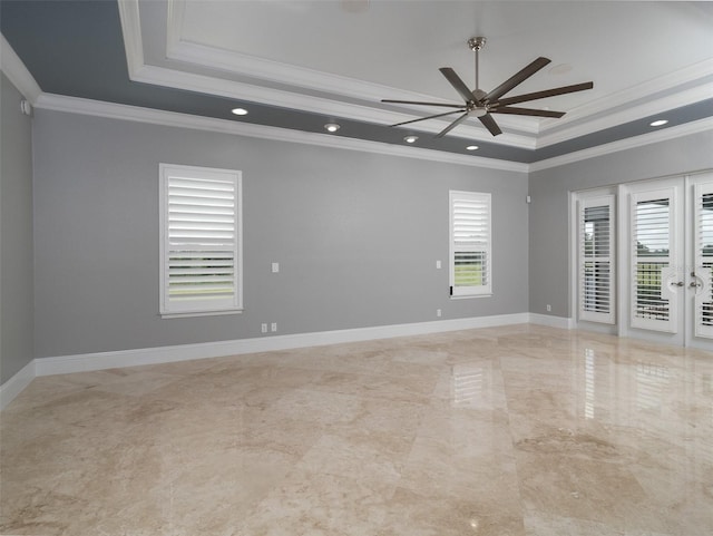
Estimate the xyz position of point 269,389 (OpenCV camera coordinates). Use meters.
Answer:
(-0.81, 1.13, 3.68)

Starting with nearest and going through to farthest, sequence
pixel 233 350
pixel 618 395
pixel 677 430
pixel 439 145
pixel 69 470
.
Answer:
pixel 69 470, pixel 677 430, pixel 618 395, pixel 233 350, pixel 439 145

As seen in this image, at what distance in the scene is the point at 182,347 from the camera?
4688 millimetres

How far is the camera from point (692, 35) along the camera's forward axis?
353cm

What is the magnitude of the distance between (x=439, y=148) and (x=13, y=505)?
19.6 ft

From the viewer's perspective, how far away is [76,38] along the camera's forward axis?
3020mm

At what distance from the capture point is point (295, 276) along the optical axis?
5.34 meters

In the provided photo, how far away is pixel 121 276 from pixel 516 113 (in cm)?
446

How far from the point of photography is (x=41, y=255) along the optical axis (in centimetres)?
409

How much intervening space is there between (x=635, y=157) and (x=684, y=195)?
32.4 inches

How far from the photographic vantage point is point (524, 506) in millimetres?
1924

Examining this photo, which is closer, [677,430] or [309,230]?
[677,430]

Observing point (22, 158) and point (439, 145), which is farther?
point (439, 145)

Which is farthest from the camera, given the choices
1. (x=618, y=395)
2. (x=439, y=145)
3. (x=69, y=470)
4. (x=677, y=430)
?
(x=439, y=145)

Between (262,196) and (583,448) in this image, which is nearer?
(583,448)

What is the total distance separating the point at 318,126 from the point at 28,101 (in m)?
2.96

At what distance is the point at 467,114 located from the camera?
3641 mm

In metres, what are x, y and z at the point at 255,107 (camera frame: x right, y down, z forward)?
(-1.12, -1.78, 4.40)

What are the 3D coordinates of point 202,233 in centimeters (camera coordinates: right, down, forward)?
(-185, -42, 476)

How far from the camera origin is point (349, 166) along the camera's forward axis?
5.70 metres

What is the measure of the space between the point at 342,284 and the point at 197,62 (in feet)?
10.4

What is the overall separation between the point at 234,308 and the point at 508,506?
383 centimetres

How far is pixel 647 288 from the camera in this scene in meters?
5.62
